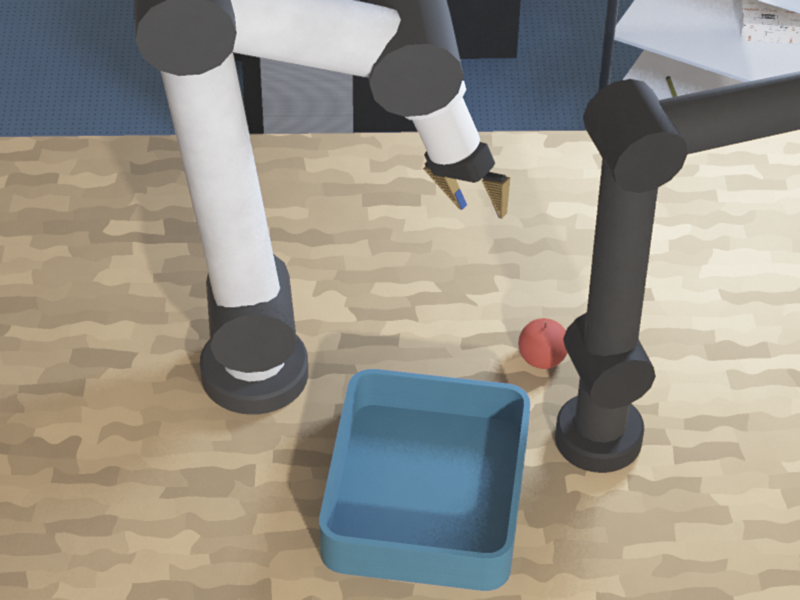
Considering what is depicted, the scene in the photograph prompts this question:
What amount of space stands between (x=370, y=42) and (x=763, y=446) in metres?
0.732

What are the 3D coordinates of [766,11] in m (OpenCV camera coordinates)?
(0.628, -0.494, 3.367)

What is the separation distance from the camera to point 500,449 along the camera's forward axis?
7.976 ft

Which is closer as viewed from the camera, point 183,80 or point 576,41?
point 183,80

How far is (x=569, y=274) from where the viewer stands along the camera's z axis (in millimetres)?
2649

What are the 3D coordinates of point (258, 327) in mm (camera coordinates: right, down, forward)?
(-171, 33, 2370)

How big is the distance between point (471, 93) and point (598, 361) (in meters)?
1.847

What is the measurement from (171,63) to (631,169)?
1.624ft

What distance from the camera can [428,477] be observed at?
94.46 inches

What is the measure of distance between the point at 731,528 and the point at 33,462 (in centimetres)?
85.2

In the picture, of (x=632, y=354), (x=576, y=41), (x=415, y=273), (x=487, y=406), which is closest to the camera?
(x=632, y=354)

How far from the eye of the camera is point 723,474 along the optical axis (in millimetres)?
2411

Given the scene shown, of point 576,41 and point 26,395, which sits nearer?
point 26,395

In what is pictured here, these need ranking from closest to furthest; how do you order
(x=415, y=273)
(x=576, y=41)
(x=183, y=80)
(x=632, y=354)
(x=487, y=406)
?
(x=183, y=80), (x=632, y=354), (x=487, y=406), (x=415, y=273), (x=576, y=41)

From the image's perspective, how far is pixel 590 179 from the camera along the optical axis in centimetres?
278.1

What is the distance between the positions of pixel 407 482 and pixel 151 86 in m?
1.878

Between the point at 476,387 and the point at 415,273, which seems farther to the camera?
the point at 415,273

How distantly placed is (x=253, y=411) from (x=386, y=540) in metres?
0.257

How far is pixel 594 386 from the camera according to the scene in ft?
7.519

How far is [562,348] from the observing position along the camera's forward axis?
8.187 feet

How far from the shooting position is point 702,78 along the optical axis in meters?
3.563

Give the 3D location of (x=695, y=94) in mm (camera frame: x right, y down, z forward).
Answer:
(316, -220, 2105)

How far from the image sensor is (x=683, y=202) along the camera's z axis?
2750 millimetres
